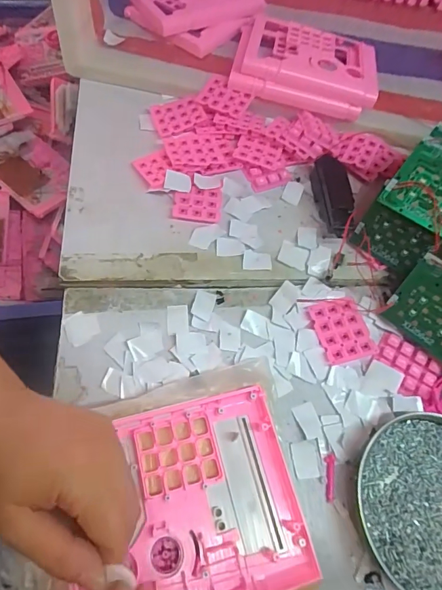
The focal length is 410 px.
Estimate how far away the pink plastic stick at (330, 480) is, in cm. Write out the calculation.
Endpoints: (329, 452), (329, 503)
True span ≈ 4.2 cm
Span in pixels = 503 - 452 = 51 px
Depth = focal length · true span / span in pixels = 410 · 4.2 / 51 = 33.8 cm
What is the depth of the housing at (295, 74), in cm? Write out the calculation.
Endpoints: (236, 51), (378, 91)
True span ≈ 18.5 cm
Span in pixels = √((378 - 236)² + (91 - 51)²) = 148 px
Depth = focal length · true span / span in pixels = 410 · 18.5 / 148 = 51.2 cm
